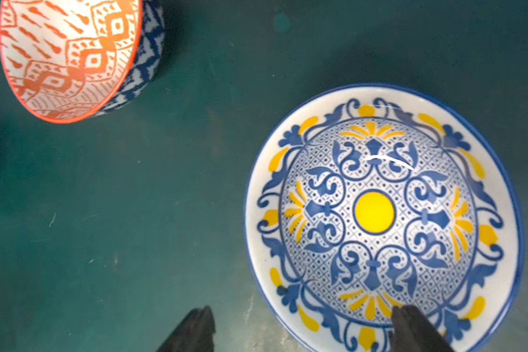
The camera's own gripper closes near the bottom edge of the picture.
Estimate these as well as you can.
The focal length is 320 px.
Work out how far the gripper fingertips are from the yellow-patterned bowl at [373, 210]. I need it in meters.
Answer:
0.102
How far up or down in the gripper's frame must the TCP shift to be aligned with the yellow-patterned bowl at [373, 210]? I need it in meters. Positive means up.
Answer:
-0.022
